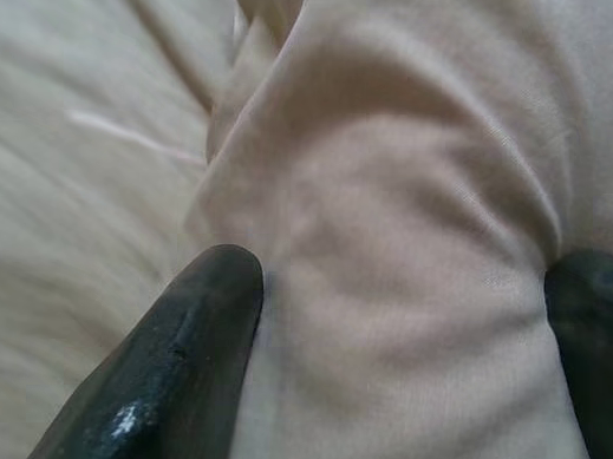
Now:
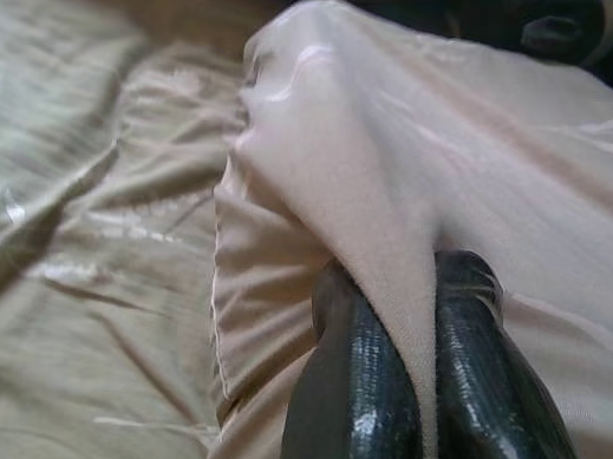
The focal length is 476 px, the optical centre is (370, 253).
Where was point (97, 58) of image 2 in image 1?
out of view
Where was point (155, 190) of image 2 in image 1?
out of view
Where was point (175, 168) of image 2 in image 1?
out of view
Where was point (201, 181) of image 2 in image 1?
out of view
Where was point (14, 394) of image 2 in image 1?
out of view
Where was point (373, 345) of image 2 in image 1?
moved
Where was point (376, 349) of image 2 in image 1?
moved
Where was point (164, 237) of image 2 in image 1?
out of view
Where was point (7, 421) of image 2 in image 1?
out of view
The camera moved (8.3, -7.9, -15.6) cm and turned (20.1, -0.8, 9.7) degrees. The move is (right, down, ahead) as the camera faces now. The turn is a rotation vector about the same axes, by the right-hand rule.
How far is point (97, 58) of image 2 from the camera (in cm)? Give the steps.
Same point in image 1: out of view, so can't triangulate
Depth by eye ≈ 44.5 cm
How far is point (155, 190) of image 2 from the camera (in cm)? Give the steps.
Same point in image 1: out of view, so can't triangulate
Depth by eye ≈ 39.0 cm
